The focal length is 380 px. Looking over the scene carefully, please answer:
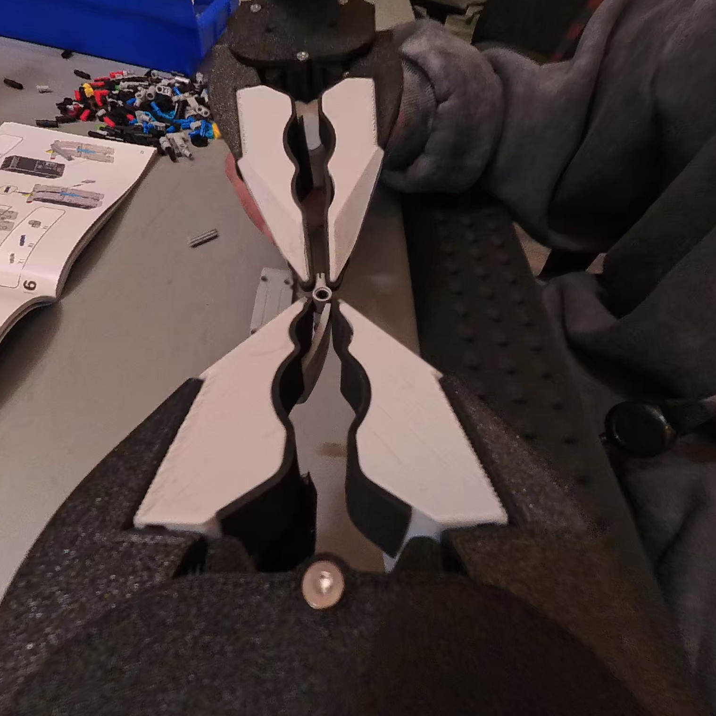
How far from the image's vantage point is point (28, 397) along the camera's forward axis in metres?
0.185

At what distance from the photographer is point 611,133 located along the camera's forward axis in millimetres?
294

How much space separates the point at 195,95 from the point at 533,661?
0.502 metres

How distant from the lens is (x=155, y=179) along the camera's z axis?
0.303 meters

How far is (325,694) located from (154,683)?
0.063 ft

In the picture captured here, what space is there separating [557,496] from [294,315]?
0.082m

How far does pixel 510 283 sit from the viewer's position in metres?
0.298

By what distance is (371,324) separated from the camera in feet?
0.380

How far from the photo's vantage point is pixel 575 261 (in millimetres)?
471

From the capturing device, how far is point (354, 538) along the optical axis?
0.625 feet

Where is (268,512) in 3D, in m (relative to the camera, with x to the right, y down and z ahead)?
(-0.017, 0.028, 0.070)

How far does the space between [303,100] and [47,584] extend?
21.3 centimetres

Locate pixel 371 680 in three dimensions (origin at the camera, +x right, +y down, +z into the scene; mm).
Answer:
(1, 36, 46)

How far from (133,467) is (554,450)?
0.215 m

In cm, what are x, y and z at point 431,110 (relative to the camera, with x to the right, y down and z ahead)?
(5.5, -19.2, 28.7)

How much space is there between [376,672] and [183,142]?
1.338 ft

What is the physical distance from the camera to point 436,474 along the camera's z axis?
74 millimetres

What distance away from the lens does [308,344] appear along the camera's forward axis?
0.130 m
